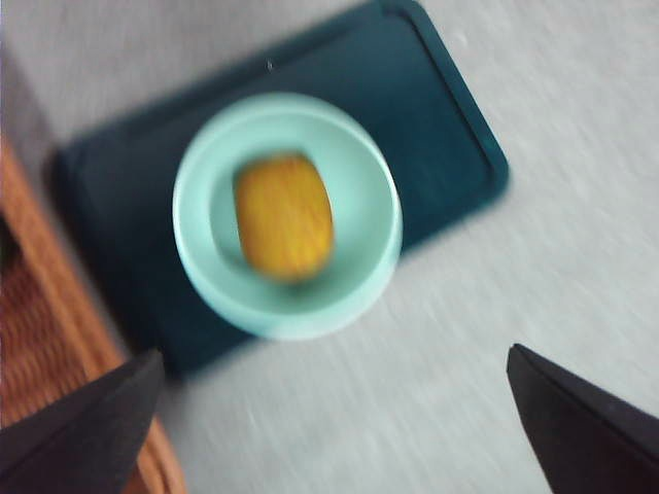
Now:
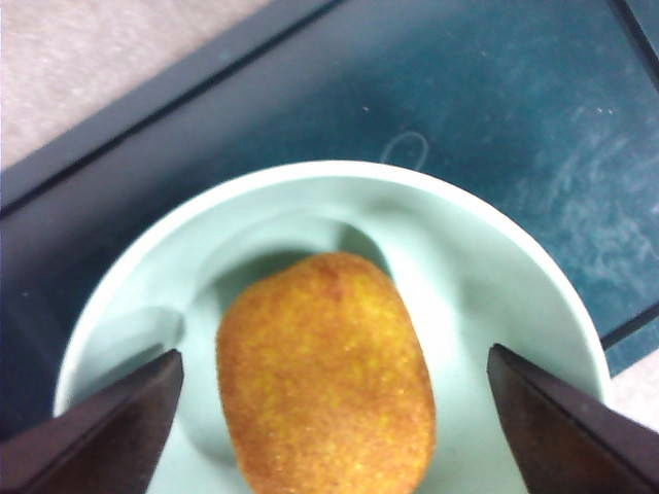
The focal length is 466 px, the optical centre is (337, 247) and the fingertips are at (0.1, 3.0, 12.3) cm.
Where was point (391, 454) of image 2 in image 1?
[314, 238]
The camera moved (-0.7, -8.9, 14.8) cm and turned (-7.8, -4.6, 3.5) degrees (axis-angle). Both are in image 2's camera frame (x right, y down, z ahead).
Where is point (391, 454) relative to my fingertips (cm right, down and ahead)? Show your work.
Same point in image 1: (314, 238)
Lens distortion: small
With the camera's turn undone = (314, 238) rotated by (7.8, 4.6, -3.5) degrees = (349, 174)
Parallax in y = 174 - 454 = -280 px
Pixels from centre = 174 - 247 = -73 px
Depth = (focal length * move down - pixels from centre * move ahead) / parallax = (466 * (-8.9) - (-73) * 14.8) / (-280) = (-4147.4 - (-1080.4)) / (-280) = -3067 / (-280) = 11.0 cm
Right of the camera = (x - centre x) * depth / focal length = (391 - 337) * 11.0 / 466 = 1.3 cm
Down from the camera = (y - centre y) * depth / focal length = (454 - 247) * 11.0 / 466 = 4.9 cm
From the fingertips = (right, down, depth) - fingertips = (1.3, 4.9, 11.0) - (0.1, 3.0, 12.3) = (1.2, 1.9, -1.3) cm
Would the fingertips close on that exact spot? maybe
